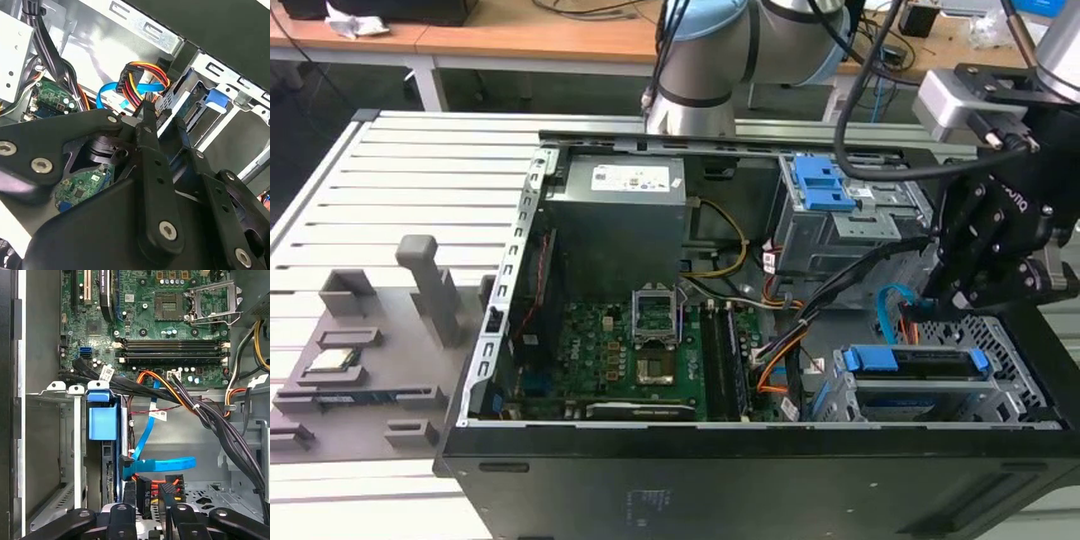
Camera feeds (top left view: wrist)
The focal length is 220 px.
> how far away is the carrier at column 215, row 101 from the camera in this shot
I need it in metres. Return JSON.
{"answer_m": 0.162}
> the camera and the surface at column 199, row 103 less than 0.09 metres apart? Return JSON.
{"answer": false}
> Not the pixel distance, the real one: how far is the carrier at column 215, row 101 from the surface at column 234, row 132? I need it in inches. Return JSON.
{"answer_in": 4.5}
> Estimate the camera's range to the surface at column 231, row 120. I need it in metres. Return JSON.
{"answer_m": 0.274}
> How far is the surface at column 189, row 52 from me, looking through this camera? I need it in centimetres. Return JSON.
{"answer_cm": 13.7}
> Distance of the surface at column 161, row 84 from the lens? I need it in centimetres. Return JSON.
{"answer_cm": 22.4}
